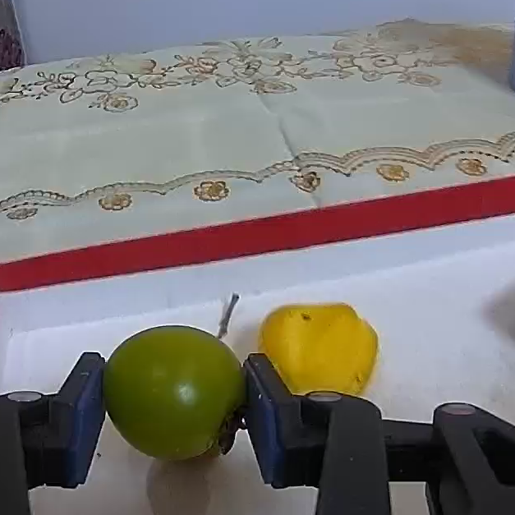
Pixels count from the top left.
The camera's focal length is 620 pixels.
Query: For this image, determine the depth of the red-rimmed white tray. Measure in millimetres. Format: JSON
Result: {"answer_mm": 259}
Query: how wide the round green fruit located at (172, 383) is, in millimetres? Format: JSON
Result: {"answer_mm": 30}
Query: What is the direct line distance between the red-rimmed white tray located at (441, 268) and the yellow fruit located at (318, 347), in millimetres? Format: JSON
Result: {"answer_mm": 95}
